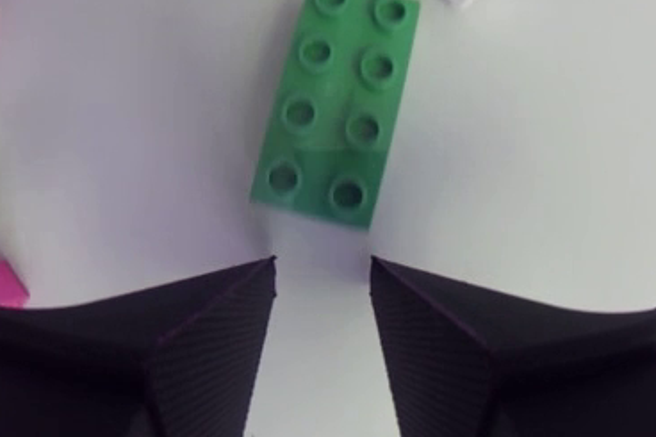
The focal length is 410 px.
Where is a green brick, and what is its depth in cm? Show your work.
Location: (339, 100)
Edges: (279, 87), (397, 116)
Size in pixels = √((397 - 279)² + (116 - 87)²) = 122 px
Real size ≈ 3.0 cm
Distance from the camera = focal length × real size / size in pixels = 410 × 3.0 / 122 = 10.1 cm
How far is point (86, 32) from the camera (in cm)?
12.5
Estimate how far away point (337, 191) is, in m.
0.10
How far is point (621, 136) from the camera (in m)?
0.12
